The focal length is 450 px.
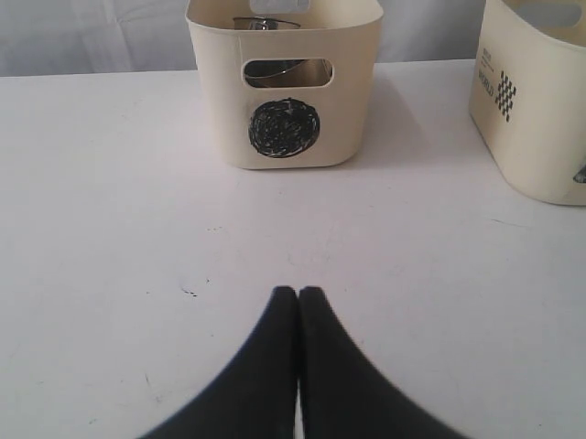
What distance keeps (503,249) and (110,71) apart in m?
0.653

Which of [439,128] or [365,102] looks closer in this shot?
[365,102]

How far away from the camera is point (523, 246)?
36.9 centimetres

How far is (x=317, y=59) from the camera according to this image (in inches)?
16.43

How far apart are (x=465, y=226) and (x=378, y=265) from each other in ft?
0.312

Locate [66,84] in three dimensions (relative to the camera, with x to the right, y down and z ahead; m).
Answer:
(-0.321, -0.163, 0.648)

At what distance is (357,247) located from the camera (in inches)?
14.46

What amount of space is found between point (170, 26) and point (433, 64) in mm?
411

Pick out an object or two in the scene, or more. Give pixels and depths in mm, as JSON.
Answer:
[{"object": "white table", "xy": [110, 229], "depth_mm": 388}]

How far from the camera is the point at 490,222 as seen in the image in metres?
0.394

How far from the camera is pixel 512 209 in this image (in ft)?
1.340

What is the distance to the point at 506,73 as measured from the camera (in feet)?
1.358

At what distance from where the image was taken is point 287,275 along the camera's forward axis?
342 mm

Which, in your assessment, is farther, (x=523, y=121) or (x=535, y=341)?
(x=523, y=121)

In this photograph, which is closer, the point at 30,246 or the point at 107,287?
the point at 107,287

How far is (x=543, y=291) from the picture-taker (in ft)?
1.085

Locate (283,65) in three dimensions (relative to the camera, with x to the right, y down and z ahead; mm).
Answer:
(-8, -123, 413)

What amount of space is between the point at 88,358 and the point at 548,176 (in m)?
0.391
